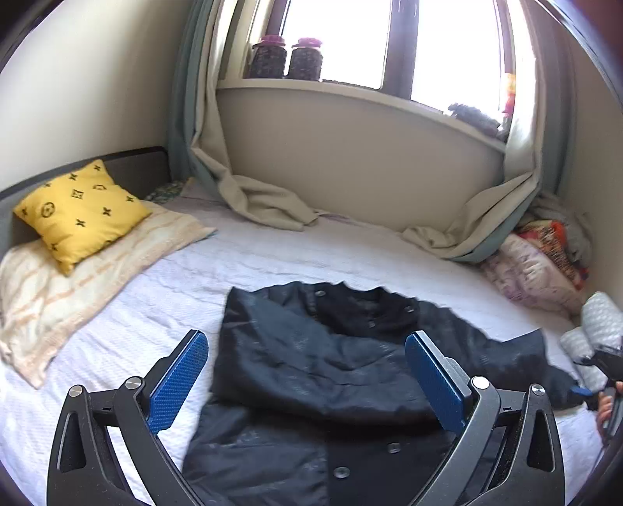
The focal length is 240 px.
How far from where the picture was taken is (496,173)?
2.469ft

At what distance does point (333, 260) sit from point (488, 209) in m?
0.694

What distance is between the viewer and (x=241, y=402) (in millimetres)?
240

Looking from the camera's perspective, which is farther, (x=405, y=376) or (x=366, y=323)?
(x=366, y=323)

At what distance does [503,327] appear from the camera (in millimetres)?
454

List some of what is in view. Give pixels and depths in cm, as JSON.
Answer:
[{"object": "dark coat", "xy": [331, 362], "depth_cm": 30.6}, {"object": "bed", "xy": [272, 257], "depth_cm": 61.2}]

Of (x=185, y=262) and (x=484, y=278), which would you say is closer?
(x=185, y=262)

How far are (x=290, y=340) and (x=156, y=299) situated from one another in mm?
289

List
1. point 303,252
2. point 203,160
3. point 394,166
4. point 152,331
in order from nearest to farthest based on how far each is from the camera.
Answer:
1. point 152,331
2. point 303,252
3. point 203,160
4. point 394,166

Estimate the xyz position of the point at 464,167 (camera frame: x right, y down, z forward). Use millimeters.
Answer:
(672, -409, 778)

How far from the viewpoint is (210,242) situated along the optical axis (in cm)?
62.9

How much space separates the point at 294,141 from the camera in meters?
0.848

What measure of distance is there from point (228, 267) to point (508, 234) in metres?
0.924

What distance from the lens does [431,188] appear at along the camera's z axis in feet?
2.796

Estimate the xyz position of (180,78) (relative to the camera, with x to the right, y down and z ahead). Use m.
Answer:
(-0.509, -0.765, 0.658)

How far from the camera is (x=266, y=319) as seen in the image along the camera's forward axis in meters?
0.337

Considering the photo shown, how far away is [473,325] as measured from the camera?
419mm

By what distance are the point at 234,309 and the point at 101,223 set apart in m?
0.438
